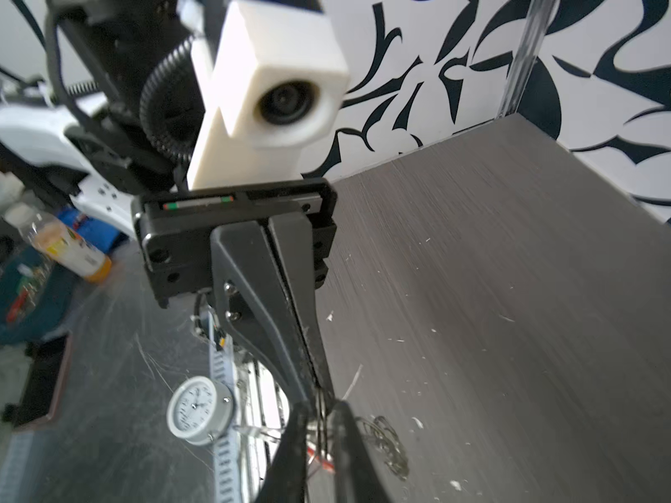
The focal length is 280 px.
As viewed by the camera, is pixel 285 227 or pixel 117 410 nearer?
pixel 285 227

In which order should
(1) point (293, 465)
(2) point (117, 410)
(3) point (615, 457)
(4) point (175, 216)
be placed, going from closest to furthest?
(1) point (293, 465) < (4) point (175, 216) < (3) point (615, 457) < (2) point (117, 410)

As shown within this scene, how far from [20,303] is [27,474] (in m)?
0.37

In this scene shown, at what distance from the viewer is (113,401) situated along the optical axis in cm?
48.1

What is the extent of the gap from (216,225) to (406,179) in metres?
0.62

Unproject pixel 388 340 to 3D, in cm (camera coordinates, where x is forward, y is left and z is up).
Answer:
(47.8, -8.9, -14.2)

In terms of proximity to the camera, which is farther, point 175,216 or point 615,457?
point 615,457

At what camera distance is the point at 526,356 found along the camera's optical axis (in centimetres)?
43.8

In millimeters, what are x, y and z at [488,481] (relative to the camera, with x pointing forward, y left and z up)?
(365, -196, -275)

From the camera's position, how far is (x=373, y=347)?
18.74 inches

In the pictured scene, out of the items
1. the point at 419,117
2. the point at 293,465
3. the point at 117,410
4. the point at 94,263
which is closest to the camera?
the point at 293,465

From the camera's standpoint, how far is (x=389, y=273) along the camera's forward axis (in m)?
0.55

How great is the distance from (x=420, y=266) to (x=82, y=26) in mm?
520

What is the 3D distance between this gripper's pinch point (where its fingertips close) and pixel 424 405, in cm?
38.8

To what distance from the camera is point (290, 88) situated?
3.28 inches

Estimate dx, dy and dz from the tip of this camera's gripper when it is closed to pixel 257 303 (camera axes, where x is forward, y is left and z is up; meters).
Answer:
(0.016, 0.025, 0.032)

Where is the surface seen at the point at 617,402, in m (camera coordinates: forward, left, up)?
(0.393, -0.378, -0.189)

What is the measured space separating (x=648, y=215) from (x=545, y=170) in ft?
0.59

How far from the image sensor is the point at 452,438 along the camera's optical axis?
1.291ft

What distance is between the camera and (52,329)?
1.899 ft

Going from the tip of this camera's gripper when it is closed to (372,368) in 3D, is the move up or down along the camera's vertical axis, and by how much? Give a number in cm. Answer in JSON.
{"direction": "down", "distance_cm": 12.6}

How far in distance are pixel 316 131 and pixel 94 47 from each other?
128 millimetres

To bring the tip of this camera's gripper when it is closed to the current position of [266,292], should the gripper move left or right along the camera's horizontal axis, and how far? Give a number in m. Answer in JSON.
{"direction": "left", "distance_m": 0.022}

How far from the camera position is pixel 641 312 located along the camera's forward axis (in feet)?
1.48

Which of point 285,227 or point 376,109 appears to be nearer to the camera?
point 285,227

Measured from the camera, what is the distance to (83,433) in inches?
18.01

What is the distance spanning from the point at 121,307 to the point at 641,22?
1.09 m
